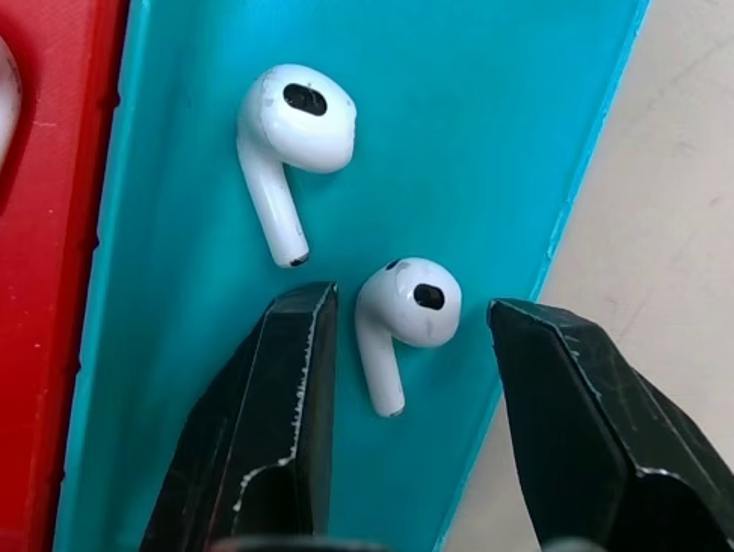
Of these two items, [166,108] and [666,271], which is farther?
[666,271]

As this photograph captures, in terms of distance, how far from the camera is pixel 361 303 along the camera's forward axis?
100 millimetres

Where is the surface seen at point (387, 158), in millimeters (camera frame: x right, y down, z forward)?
(3, -19, 97)

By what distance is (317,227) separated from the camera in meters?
0.098

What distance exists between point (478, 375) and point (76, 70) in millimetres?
83

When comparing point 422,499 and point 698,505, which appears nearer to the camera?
point 698,505

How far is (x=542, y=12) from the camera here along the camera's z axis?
97mm

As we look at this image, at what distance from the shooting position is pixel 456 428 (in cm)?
11.4

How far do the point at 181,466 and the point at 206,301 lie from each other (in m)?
0.040

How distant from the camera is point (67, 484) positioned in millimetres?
80

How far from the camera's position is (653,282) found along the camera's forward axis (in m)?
0.116

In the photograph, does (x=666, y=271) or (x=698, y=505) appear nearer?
(x=698, y=505)

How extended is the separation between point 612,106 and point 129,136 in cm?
7.9

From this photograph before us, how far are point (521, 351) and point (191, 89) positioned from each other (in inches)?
2.49

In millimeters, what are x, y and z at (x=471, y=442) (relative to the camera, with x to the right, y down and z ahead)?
(20, 32, 116)

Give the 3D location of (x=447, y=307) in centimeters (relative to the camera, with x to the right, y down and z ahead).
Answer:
(1.3, 0.5, 9.7)

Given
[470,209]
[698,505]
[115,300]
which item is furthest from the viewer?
[470,209]

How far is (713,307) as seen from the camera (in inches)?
4.74

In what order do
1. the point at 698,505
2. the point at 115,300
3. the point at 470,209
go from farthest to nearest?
1. the point at 470,209
2. the point at 115,300
3. the point at 698,505

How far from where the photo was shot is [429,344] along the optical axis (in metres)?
0.095

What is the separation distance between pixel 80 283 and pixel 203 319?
0.020 metres

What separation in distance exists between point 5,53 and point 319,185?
1.82 inches

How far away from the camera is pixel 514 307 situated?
0.324 feet
